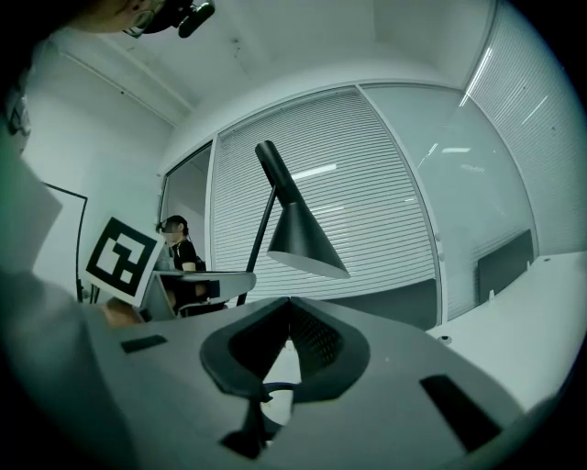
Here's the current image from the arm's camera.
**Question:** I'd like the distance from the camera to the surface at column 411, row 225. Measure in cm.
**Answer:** Approx. 51.2 cm

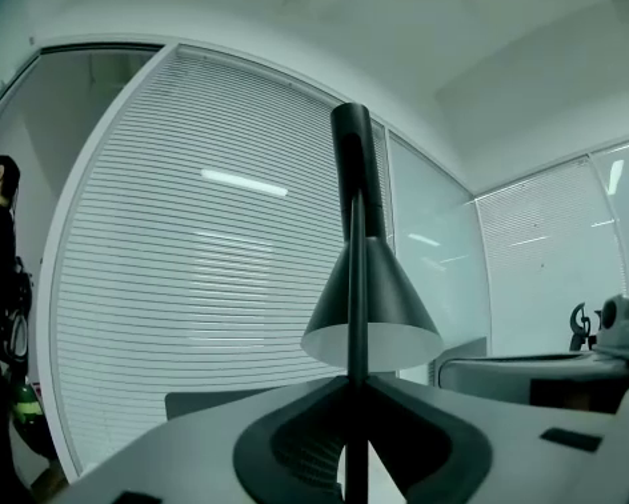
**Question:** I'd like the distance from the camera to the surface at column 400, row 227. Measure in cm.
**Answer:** Approx. 93.4 cm

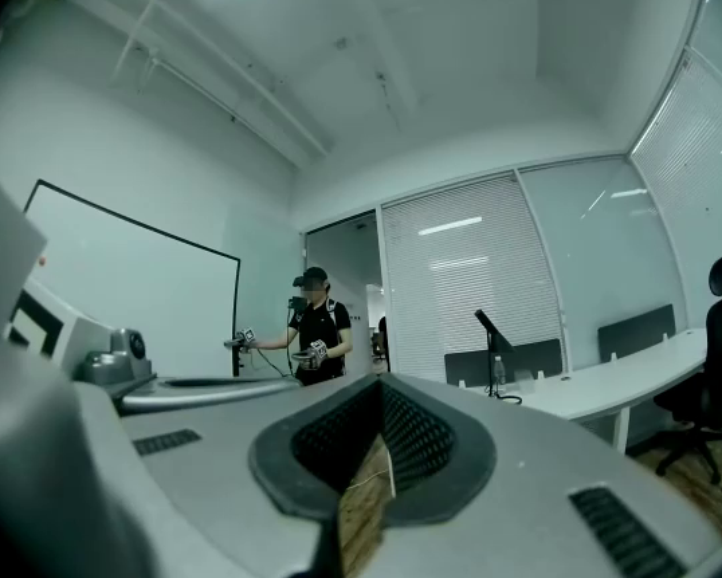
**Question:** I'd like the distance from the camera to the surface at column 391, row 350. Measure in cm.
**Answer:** Approx. 150.6 cm

